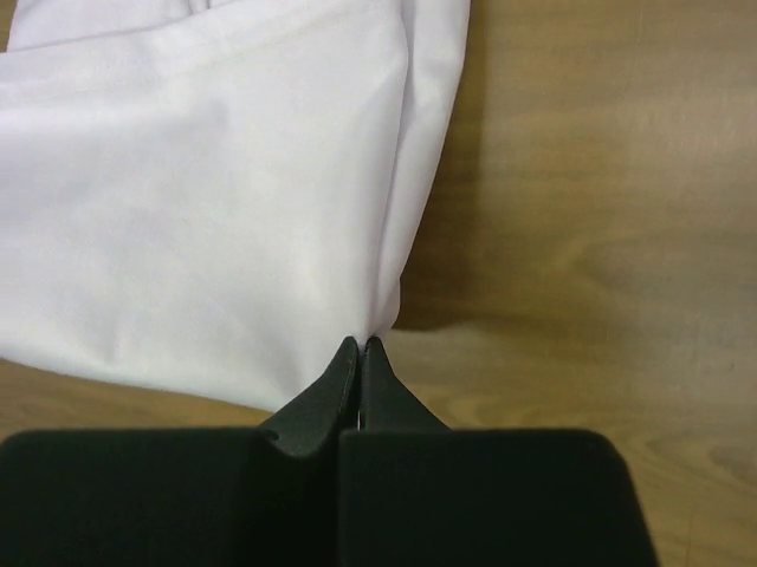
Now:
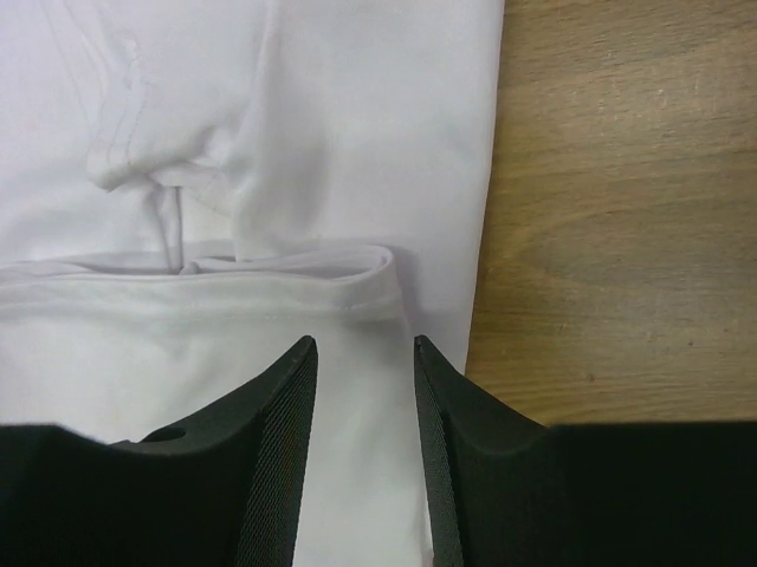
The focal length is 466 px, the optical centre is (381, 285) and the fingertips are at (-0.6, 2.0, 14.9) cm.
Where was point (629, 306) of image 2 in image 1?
[674, 323]
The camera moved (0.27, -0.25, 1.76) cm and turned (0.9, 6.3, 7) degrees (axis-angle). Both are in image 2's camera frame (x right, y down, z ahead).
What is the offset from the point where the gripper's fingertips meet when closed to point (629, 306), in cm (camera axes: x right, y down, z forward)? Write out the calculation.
In image 1: (674, 323)
Lens distortion: small
Corrected for the turn = (674, 323) rotated by (-0.9, -6.3, -7) degrees = (610, 297)
Parallax in x = 610 - 629 = -19 px
Pixels from centre = 610 - 381 = 229 px
Depth = (focal length * move right - pixels from centre * move ahead) / parallax = (466 * 0.27 - 229 * 1.76) / (-19) = (125.82 - 403.04) / (-19) = -277.22 / (-19) = 14.6 cm
Right of the camera = (x - centre x) * depth / focal length = (629 - 381) * 14.6 / 466 = 7.8 cm
Down from the camera = (y - centre y) * depth / focal length = (306 - 285) * 14.6 / 466 = 0.7 cm
Offset = (right, down, depth) - fingertips = (7.8, 0.7, 14.6) - (-0.6, 2.0, 14.9) = (8.4, -1.3, -0.3) cm
Between the fingers? no
